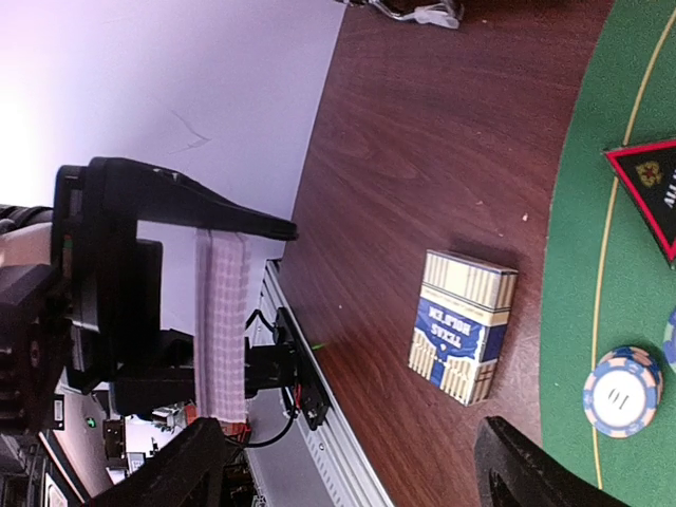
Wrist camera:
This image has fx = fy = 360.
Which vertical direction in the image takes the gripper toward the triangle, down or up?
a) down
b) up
b
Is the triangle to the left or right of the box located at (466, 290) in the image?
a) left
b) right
b
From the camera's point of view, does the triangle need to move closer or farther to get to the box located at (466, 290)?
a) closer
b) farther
b
